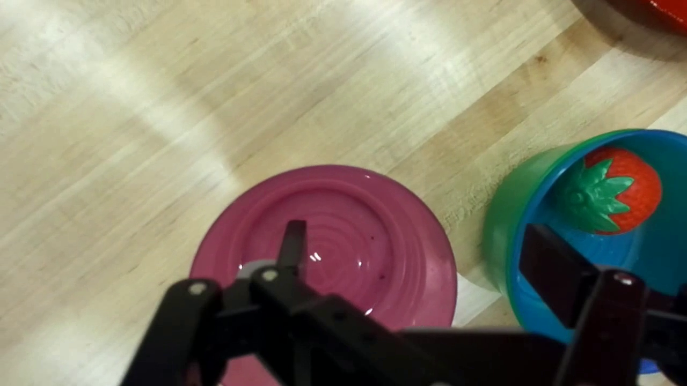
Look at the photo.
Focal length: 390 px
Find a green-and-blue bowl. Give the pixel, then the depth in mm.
(x=502, y=214), 195 mm

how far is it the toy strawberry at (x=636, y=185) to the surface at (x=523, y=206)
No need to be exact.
~50 mm

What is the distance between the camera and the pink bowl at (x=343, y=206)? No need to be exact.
~199 mm

